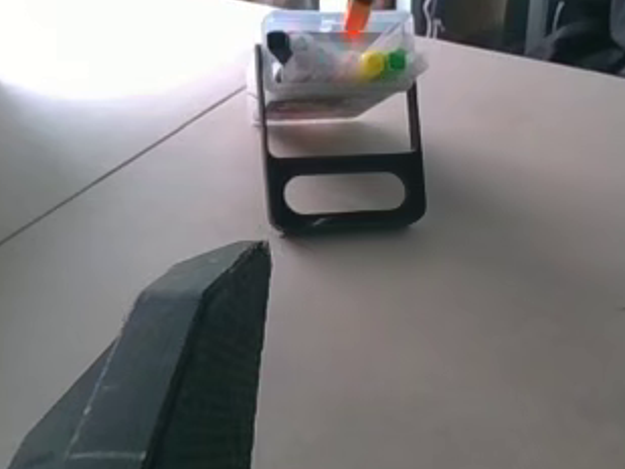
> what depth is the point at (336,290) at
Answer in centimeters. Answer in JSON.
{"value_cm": 33.7}
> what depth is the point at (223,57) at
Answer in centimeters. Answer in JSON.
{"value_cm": 54.4}
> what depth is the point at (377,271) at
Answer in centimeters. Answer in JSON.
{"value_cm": 35.0}
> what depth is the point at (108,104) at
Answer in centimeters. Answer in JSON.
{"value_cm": 47.8}
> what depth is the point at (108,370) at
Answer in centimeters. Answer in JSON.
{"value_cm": 7.2}
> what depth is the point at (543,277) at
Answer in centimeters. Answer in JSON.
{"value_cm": 34.9}
